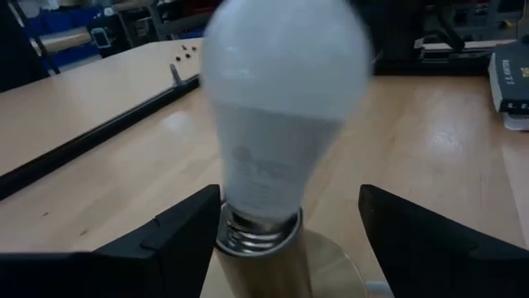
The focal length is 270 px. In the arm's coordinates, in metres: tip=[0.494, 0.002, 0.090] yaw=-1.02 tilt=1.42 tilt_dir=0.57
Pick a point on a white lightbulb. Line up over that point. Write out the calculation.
White lightbulb: at (281, 98)
Going straight down, the gripper lands at: (291, 196)
Offset right in the image ≈ 0.000 m
Offset up in the image ≈ -0.014 m (measured parallel to the ground, though from here the point appears above the landing spot)
Image right, in the arm's axes = (cos(yaw), sin(yaw)) = (cos(-1.02), sin(-1.02)) = (0.523, -0.852)
Image up, in the arm's axes = (-sin(yaw), cos(yaw)) = (0.852, 0.523)
Move = offset right × image right + offset up × image up = 0.000 × (0.523, -0.852) + (-0.014) × (0.852, 0.523) = (-0.012, -0.007) m
Goal = tip + move = (0.494, 0.002) + (-0.012, -0.007) = (0.482, -0.005) m
Distance to move = √((-0.012)² + (-0.007)²) = 0.014 m
Lined up before moving (within 0.02 m)? 0.014 < 0.02, so yes
